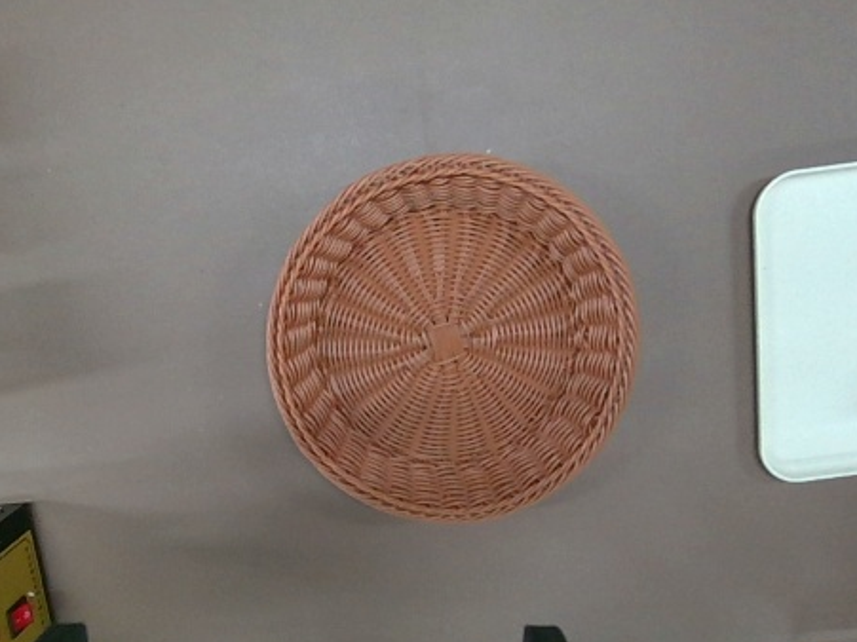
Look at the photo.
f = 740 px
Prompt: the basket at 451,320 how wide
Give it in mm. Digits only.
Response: 288

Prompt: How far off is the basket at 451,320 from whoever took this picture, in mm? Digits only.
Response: 625

